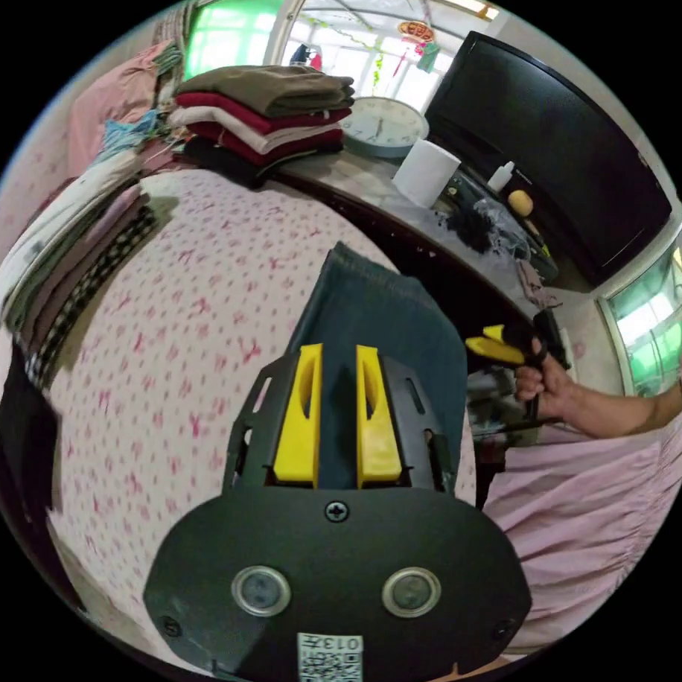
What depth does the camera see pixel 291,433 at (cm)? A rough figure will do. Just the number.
7

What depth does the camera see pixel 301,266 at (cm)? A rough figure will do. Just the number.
25

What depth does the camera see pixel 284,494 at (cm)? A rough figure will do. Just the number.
5

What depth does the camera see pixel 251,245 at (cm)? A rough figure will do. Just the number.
25

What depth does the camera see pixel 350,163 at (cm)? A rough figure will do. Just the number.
39

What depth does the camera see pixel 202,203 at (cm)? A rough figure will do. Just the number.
26

